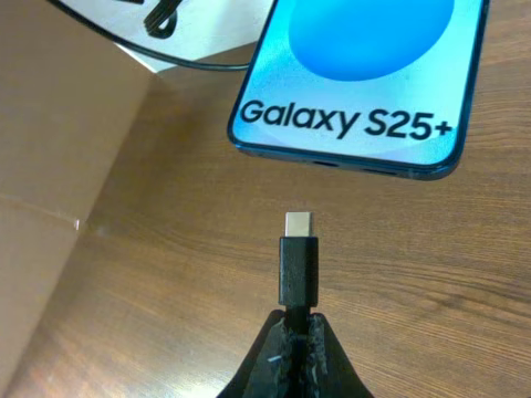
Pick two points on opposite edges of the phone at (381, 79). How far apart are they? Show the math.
Physical span ≈ 7.4 cm
Endpoints: (252, 61), (472, 92)
Span in pixels = √((472 − 252)² + (92 − 61)²) = 222 px
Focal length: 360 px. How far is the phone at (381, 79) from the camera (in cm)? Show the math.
Depth = focal length × physical span ÷ span in pixels = 360 × 7.4 ÷ 222 = 12.0 cm
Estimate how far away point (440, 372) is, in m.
0.301
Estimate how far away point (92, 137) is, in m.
0.802
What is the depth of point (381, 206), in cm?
39.8
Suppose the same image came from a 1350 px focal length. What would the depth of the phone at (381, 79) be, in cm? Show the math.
Depth = focal length × physical span ÷ span in pixels = 1350 × 7.4 ÷ 222 = 45.0 cm
